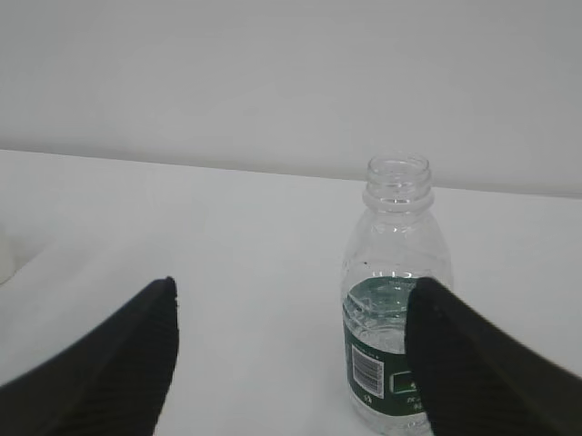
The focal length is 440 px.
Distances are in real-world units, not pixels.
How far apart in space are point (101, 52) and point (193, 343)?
0.435 meters

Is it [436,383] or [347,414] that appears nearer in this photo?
[436,383]

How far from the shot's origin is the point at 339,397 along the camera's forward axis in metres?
0.301

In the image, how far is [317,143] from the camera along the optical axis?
56.7 cm

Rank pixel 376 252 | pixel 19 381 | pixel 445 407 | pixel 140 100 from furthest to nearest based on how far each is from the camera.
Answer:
pixel 140 100, pixel 376 252, pixel 445 407, pixel 19 381

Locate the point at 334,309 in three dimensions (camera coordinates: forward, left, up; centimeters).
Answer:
(37.2, -3.4, -9.0)

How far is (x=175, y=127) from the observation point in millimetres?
628

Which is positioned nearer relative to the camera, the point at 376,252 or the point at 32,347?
the point at 376,252

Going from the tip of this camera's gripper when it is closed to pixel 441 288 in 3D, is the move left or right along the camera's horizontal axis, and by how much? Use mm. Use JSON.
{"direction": "right", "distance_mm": 37}

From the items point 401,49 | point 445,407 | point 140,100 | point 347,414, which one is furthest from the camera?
point 140,100

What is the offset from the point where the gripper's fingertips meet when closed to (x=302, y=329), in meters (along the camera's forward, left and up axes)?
(0.235, -0.009, -0.077)

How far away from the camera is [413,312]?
0.372 feet

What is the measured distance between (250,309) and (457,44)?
0.327 metres

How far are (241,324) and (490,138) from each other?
333 mm

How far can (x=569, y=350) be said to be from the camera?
31.6cm

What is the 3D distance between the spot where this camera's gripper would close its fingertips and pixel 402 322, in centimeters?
12.4

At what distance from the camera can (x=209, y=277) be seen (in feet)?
1.389

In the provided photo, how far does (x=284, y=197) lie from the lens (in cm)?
54.1

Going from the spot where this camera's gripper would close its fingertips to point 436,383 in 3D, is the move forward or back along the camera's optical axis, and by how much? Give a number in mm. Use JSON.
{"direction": "back", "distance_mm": 21}

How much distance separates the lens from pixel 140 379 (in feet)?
0.307

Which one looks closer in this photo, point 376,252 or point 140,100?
point 376,252

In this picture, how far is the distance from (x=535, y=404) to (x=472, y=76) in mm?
452

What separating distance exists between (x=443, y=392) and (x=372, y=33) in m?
0.434

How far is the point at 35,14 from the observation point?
0.604 meters

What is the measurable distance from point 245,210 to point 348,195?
12.4cm

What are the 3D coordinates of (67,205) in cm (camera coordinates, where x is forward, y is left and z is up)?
(57.2, 28.7, -0.5)

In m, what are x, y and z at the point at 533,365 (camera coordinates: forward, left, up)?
(0.077, -0.041, -0.028)
